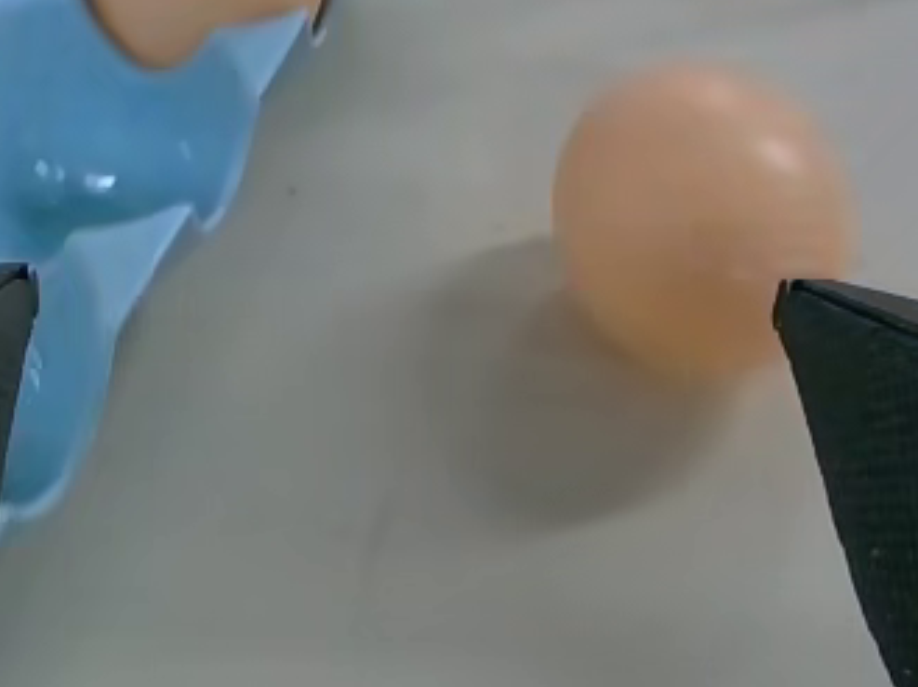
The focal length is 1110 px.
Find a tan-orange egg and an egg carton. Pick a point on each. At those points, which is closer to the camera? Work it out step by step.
Tan-orange egg: at (701, 191), depth ≈ 14.1 cm
Egg carton: at (73, 163), depth ≈ 17.1 cm
Compare the depths: 14.1 < 17.1
Answer: tan-orange egg
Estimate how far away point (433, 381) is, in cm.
16.5
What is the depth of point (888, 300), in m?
0.094
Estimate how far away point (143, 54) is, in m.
0.175
